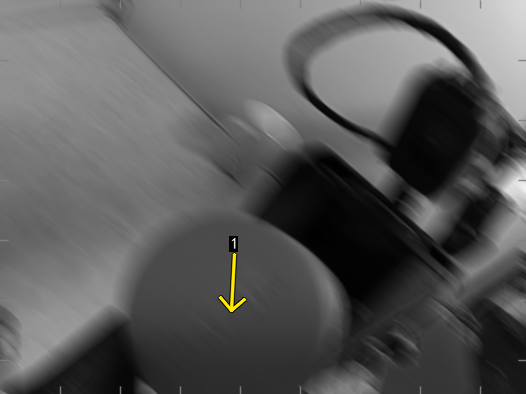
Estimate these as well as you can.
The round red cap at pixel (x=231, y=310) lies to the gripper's left.
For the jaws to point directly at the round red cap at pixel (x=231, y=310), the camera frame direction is up.
